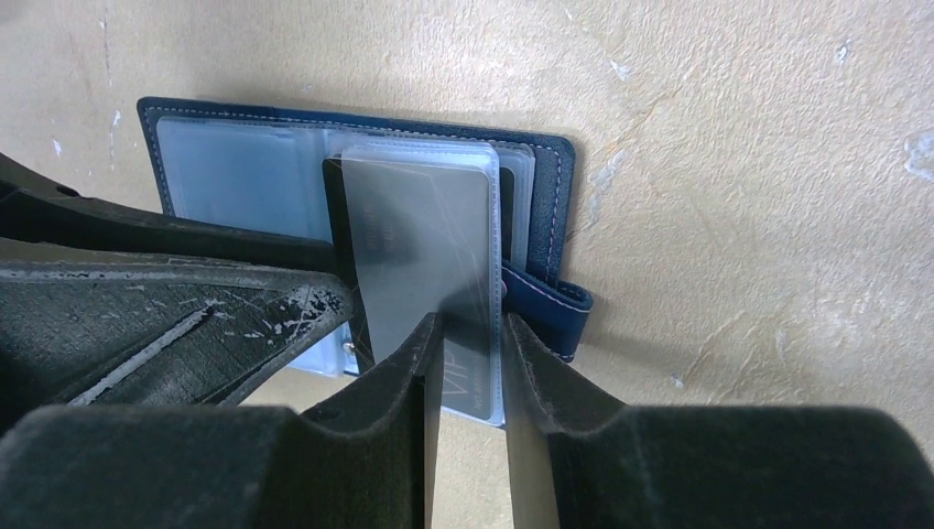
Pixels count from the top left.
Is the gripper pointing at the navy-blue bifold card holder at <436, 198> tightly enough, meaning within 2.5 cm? no
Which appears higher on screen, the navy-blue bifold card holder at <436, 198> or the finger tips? the navy-blue bifold card holder at <436, 198>
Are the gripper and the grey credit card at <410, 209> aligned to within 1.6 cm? no
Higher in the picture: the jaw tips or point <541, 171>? point <541, 171>
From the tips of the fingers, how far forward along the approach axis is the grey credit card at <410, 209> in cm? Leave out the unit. 1.8
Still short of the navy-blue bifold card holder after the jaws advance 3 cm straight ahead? no
